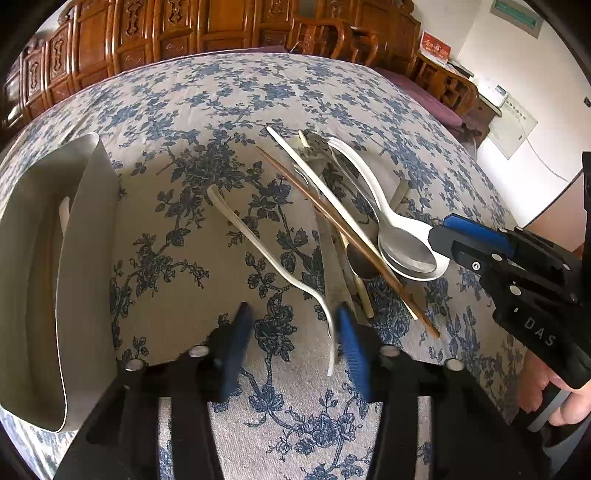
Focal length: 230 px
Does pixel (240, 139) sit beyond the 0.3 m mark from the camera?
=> No.
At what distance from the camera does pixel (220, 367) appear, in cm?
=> Somewhere near 7.2 cm.
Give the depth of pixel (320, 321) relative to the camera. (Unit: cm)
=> Pixel (320, 321) sits about 13.3 cm away.
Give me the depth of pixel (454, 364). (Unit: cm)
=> Roughly 6.1 cm.
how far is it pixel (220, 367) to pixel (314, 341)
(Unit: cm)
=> Close to 6.8 cm.
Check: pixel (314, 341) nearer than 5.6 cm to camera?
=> No.
